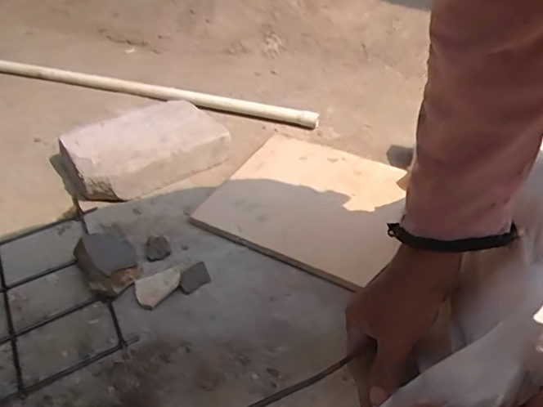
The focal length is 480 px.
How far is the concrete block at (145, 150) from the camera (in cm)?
102.0
